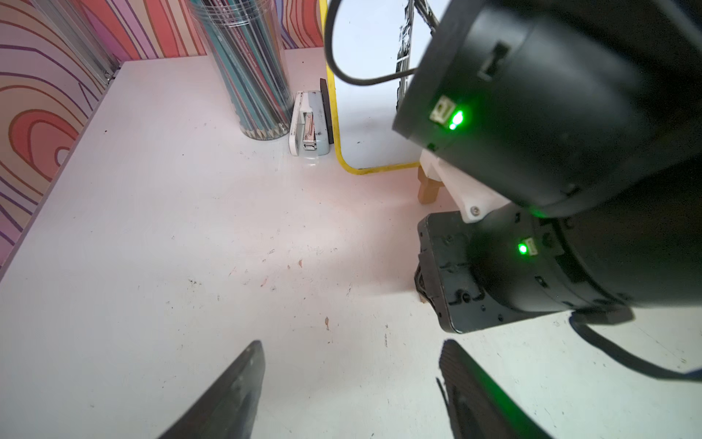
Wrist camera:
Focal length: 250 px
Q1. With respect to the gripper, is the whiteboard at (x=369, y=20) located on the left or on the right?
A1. Right

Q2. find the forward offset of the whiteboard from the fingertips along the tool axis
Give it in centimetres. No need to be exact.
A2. 17 cm

